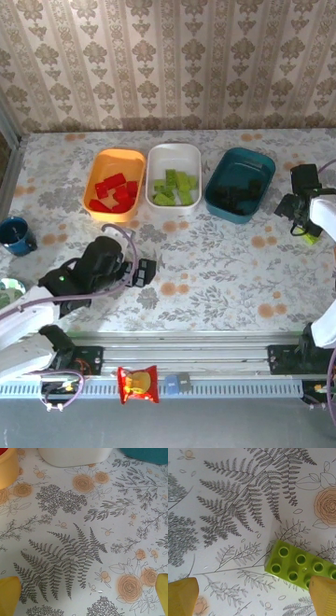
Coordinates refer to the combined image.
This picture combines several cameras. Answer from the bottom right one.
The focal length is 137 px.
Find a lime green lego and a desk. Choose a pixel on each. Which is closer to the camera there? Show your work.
Lime green lego: pixel (303, 569), depth ≈ 12.0 cm
Desk: pixel (209, 501), depth ≈ 14.3 cm
Comparison: 12.0 < 14.3
Closer to the camera: lime green lego
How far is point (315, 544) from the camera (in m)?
0.138
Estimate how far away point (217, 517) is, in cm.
14.3
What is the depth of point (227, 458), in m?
0.141
